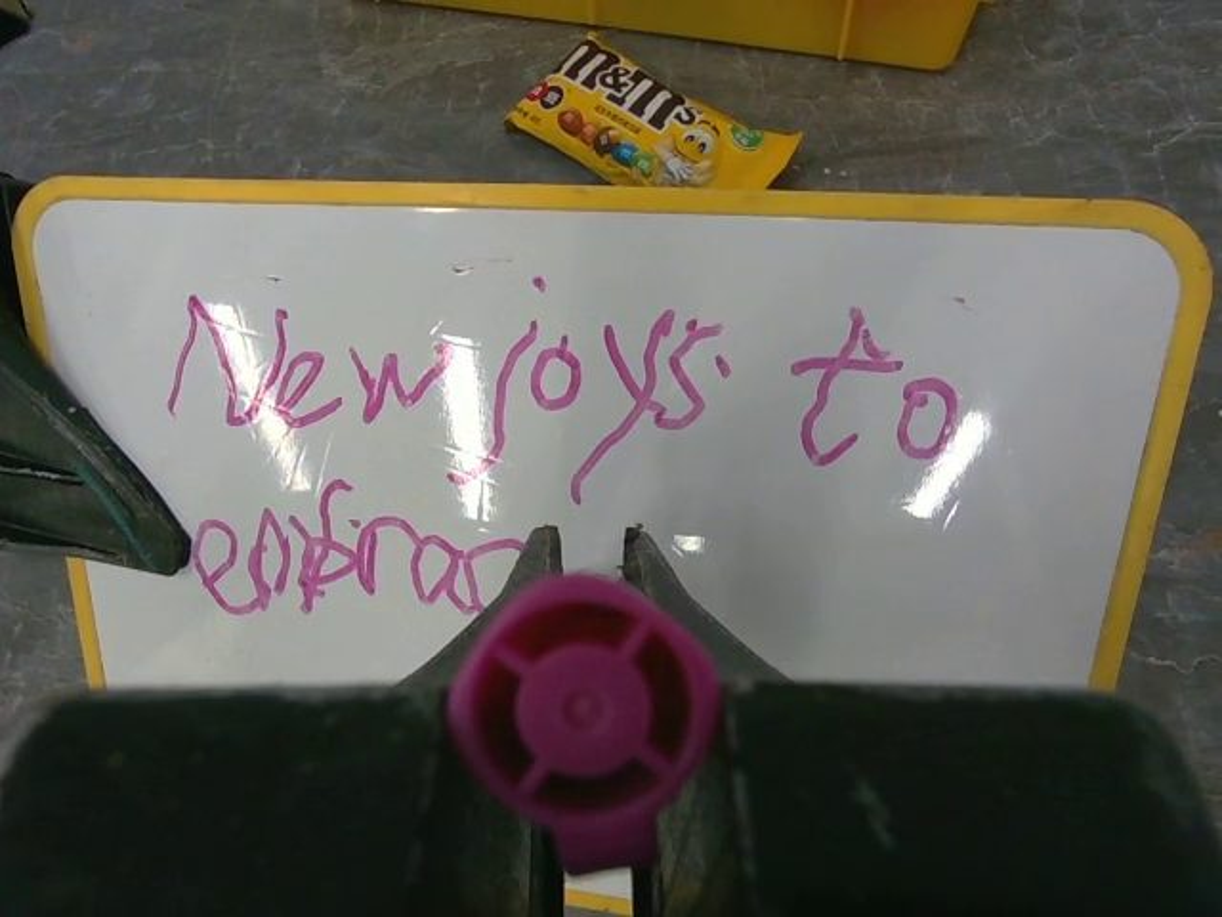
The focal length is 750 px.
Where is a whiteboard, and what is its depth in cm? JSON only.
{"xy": [871, 411], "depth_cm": 17.3}
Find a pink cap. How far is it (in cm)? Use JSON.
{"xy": [600, 725], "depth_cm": 5.5}
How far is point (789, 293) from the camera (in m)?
0.171
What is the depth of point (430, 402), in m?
0.196
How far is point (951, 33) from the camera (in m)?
0.320
